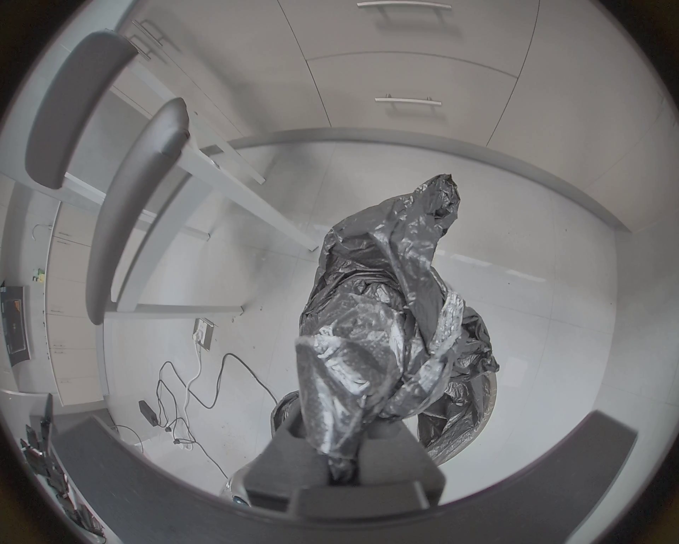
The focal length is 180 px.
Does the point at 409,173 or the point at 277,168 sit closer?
the point at 409,173

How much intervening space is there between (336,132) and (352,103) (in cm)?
19.4

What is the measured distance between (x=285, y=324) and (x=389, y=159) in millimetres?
616

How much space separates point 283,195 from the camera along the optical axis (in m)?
0.604

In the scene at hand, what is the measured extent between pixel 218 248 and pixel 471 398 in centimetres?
84.3

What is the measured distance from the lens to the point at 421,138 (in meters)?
0.469

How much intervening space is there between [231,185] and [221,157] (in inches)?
33.15

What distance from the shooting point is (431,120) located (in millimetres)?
357

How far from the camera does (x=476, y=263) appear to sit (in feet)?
1.395

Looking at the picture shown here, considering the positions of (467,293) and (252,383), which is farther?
(252,383)

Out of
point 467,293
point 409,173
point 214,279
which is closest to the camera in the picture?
point 467,293

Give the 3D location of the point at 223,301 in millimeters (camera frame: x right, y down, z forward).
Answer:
(-424, 105, 593)

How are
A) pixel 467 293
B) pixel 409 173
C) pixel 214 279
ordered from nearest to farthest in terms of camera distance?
1. pixel 467 293
2. pixel 409 173
3. pixel 214 279

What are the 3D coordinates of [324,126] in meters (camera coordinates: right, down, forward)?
(-0.049, -0.455, 0.481)

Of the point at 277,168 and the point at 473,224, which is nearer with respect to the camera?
the point at 473,224

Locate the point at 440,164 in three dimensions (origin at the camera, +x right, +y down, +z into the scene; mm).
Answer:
(321, -344, 490)

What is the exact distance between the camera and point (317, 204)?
564 mm

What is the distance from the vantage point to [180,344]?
62.2cm

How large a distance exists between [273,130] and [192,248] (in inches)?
23.67

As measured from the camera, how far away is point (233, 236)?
2.064 feet

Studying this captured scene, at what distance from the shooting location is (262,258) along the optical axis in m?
0.580

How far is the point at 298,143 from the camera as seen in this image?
63.4 centimetres

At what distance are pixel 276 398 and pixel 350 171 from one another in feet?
2.533
